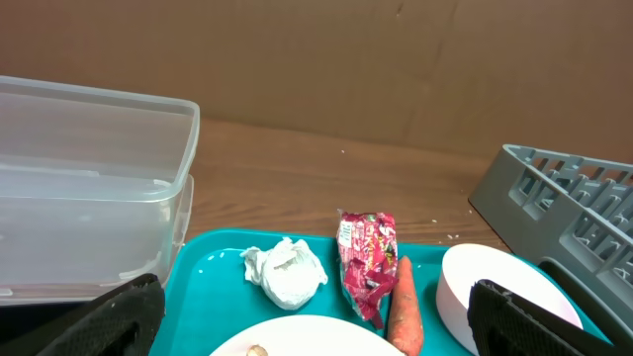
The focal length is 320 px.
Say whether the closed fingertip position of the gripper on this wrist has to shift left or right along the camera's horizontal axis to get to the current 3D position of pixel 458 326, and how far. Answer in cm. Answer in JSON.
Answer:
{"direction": "right", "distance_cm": 12.4}

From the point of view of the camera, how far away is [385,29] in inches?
21.83

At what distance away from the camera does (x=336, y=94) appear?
1.991 ft

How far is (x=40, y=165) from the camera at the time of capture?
0.360m

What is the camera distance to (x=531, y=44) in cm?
60.3

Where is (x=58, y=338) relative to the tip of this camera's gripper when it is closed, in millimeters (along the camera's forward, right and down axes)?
(-37, -47, -4)

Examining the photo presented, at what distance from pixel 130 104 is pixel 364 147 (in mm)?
415

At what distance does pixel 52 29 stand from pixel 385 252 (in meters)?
0.596

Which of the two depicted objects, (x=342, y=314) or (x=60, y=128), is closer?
(x=342, y=314)

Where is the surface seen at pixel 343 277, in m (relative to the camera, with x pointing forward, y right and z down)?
(0.290, 0.024, 0.089)

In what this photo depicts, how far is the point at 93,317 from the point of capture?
67 millimetres

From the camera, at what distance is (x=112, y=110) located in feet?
1.119

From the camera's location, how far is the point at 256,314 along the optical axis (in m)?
0.269

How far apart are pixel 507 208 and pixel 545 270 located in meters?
0.094

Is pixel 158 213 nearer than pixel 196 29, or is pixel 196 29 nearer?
pixel 158 213

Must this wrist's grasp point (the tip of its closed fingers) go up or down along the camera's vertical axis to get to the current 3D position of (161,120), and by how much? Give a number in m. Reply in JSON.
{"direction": "up", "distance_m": 0.099}

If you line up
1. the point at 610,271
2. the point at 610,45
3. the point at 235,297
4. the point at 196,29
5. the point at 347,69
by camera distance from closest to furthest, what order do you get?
the point at 235,297 → the point at 610,271 → the point at 196,29 → the point at 347,69 → the point at 610,45

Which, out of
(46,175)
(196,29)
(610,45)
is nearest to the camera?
(46,175)

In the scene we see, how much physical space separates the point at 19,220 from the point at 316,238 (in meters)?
0.243

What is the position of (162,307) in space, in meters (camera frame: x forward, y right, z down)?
(0.097, -0.047, 0.039)

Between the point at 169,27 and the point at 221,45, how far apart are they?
0.083 m

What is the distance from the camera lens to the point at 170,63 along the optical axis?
54.1 cm

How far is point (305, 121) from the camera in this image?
2.057 feet

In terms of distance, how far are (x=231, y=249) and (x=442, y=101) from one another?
20.42 inches

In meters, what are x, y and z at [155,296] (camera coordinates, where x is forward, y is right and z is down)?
(0.092, -0.046, 0.034)

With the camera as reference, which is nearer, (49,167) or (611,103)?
(49,167)

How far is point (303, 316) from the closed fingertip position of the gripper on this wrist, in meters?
0.172
